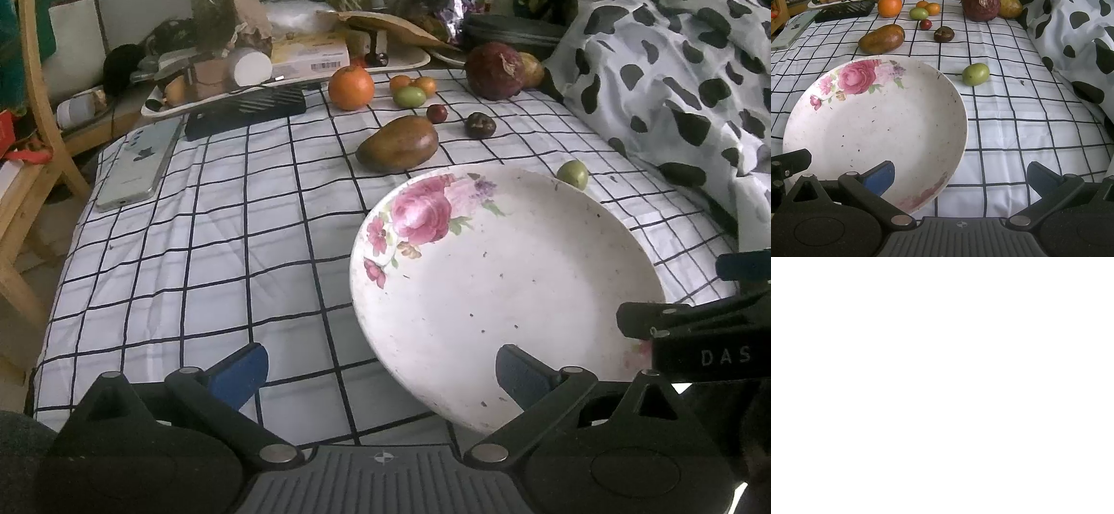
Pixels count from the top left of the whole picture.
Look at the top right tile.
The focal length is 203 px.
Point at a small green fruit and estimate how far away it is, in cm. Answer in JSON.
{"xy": [975, 74], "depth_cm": 25.3}
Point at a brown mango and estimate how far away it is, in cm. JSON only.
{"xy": [882, 39], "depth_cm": 26.8}
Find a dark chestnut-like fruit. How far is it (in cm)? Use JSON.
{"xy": [944, 34], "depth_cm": 31.0}
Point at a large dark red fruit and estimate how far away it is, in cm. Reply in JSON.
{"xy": [981, 3], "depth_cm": 33.3}
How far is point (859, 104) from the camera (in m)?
0.221
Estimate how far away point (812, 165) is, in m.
0.163
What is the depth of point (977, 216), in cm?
17.2
